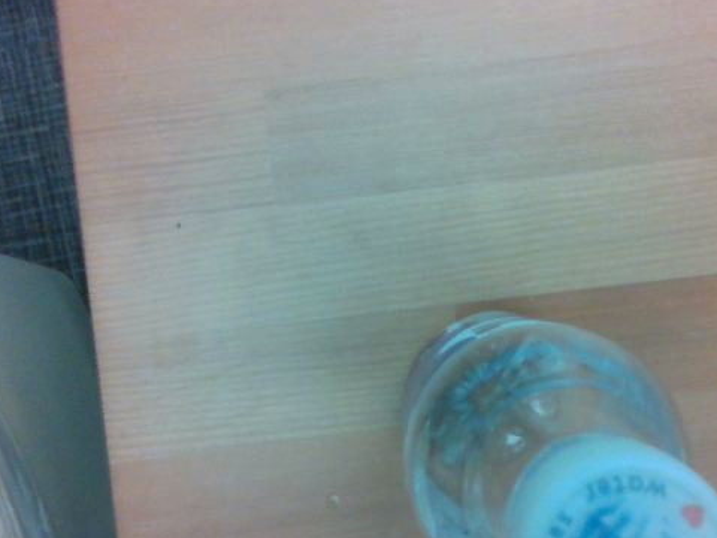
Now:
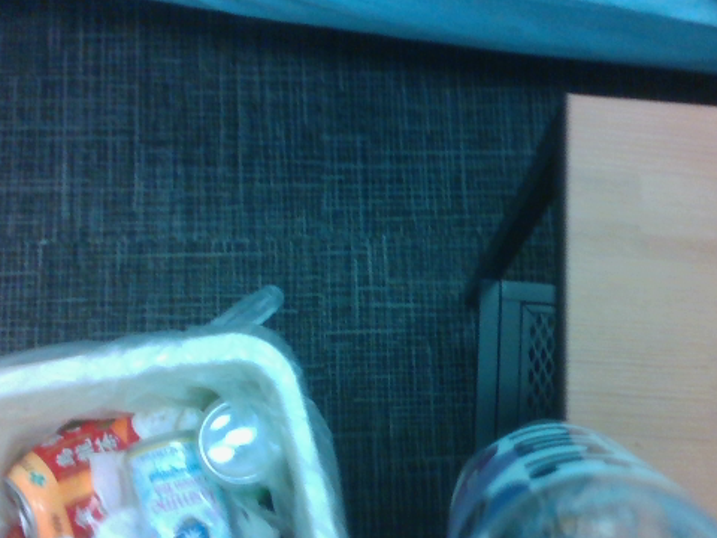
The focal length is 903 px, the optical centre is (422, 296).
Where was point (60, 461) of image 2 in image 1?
out of view
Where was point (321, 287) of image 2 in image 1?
hidden
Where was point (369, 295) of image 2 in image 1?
hidden
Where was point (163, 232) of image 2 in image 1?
out of view
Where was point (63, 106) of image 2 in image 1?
out of view
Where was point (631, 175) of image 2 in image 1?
out of view
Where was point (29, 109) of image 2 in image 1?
out of view
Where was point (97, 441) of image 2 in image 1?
out of view
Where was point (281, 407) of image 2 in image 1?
out of view
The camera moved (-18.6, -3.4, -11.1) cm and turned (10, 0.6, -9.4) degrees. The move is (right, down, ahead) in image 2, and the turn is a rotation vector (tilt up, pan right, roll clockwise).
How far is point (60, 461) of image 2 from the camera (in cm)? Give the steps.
In image 1: out of view, so can't triangulate
Estimated depth ≈ 62.1 cm
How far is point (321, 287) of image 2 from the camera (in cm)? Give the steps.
In image 1: hidden, so can't triangulate
Estimated depth ≈ 98.7 cm
